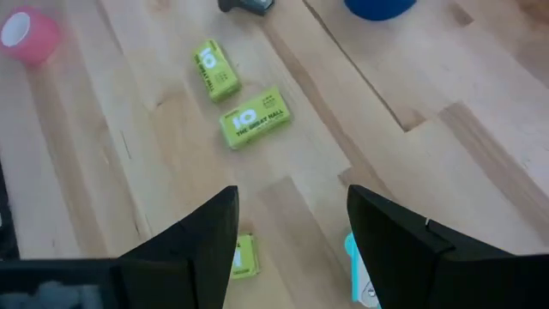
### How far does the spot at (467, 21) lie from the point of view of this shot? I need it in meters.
0.201

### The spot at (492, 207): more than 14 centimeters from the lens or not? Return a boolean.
True

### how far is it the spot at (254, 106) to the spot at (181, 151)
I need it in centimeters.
8.0

